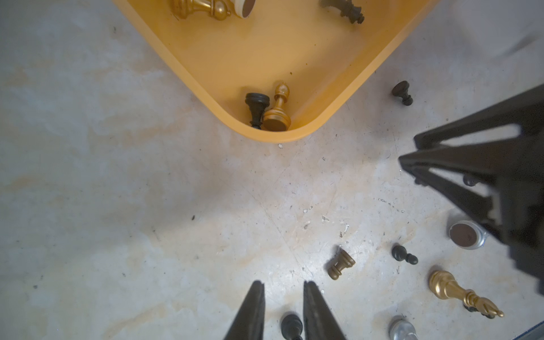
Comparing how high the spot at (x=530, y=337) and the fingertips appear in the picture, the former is lower.
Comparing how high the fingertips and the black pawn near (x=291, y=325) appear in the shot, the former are higher.
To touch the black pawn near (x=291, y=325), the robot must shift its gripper 1.4 cm to the right, 10.7 cm down and 3.7 cm forward.
